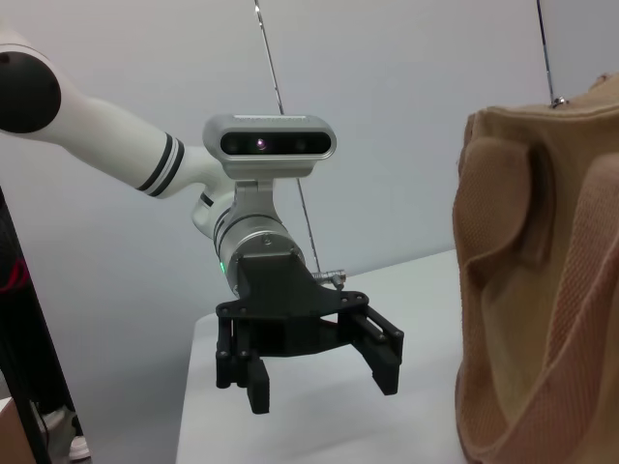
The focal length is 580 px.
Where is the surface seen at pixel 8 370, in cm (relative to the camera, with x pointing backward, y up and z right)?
(-153.0, -35.6, -79.6)

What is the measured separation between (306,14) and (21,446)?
3.776 ft

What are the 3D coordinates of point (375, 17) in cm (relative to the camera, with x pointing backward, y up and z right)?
(-82.8, 30.3, 8.4)

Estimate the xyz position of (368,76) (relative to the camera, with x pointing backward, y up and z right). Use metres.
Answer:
(-0.838, 0.224, 0.076)

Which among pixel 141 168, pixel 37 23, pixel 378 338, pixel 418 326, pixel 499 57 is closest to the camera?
pixel 378 338

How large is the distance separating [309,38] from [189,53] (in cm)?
16.6

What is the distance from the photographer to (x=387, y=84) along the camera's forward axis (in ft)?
2.768

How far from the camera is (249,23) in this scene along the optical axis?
2.636 ft

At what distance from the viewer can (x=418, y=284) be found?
30.00 inches

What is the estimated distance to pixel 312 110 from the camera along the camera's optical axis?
2.734ft

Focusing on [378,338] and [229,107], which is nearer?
[378,338]

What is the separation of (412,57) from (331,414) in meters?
0.554

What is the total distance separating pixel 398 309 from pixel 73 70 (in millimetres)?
526

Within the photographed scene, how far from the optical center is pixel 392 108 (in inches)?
33.47

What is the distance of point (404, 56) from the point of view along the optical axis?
84.2cm

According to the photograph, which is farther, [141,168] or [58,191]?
[58,191]

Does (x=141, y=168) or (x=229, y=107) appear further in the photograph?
(x=229, y=107)

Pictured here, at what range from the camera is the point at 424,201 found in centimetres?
87.7

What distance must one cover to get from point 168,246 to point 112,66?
25.3 cm

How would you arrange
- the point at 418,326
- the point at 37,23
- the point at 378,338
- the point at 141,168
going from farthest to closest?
the point at 37,23 > the point at 418,326 > the point at 141,168 > the point at 378,338

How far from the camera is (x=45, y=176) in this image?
79.7 centimetres

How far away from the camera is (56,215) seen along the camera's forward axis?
80.7cm

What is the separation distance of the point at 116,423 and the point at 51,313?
0.187 meters
